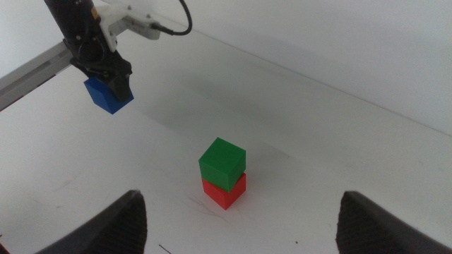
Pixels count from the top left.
Q1. What is the current distance between the fingertips and the green cube at pixel [222, 162]? No need to be exact.
A1. 33cm

Q2. For the blue cube at pixel [106, 98], what's the left/right correction for the gripper? No need to be exact.
A2. left: 19cm

Q3. The red cube at pixel [226, 190]: nearer than 70cm to the end effector's fingertips?
A3. yes

Q4. Tool tip moves 20cm along its heading. Still short of the blue cube at pixel [106, 98] afterwards?
A4. yes

